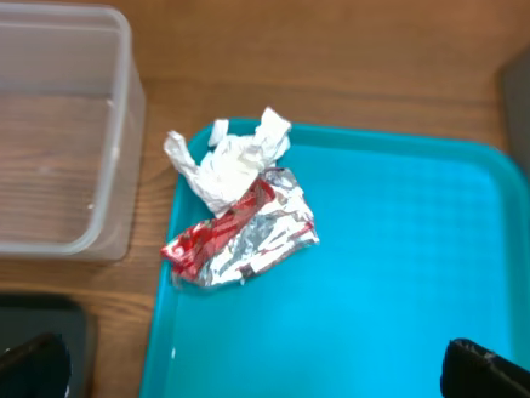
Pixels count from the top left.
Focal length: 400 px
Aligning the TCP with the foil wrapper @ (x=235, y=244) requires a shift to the left.
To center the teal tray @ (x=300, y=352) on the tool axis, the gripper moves 1.4 inches to the right and 6.5 inches down.
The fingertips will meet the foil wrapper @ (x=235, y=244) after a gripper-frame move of 0.6 inches to the left, 3.1 inches down and 7.3 inches forward.
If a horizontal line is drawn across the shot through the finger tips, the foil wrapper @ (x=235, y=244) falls above it.
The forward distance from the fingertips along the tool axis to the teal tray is 6.4 inches.
